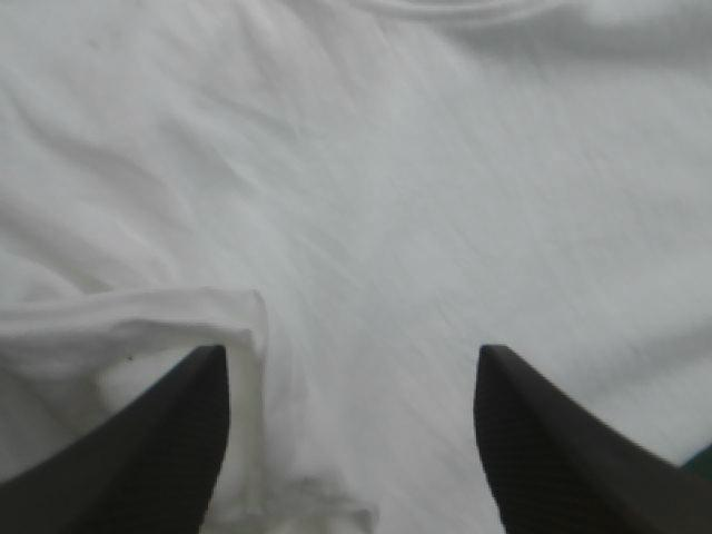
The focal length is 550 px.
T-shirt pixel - (366, 188)
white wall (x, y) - white wall not visible
